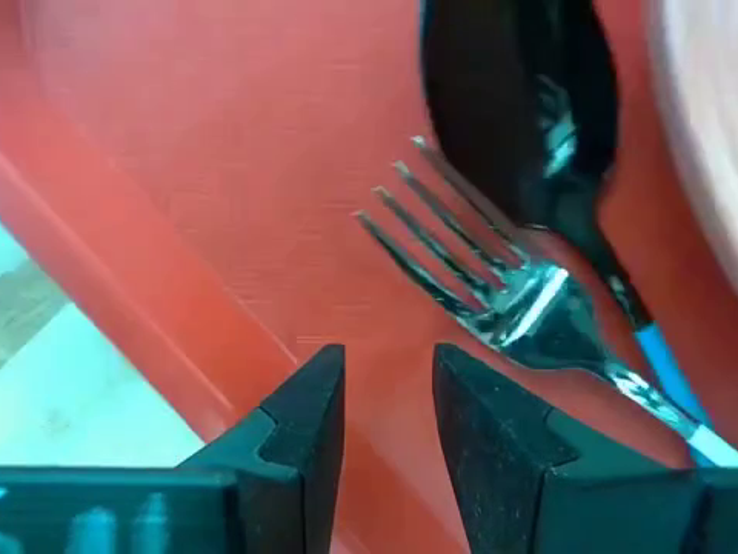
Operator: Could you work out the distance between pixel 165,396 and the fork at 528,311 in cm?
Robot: 8.5 centimetres
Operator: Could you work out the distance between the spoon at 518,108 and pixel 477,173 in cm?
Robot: 1.7 centimetres
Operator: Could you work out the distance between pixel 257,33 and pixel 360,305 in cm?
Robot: 7.1 centimetres
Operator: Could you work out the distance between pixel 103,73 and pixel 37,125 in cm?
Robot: 2.0 centimetres
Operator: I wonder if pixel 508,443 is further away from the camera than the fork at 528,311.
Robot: nope
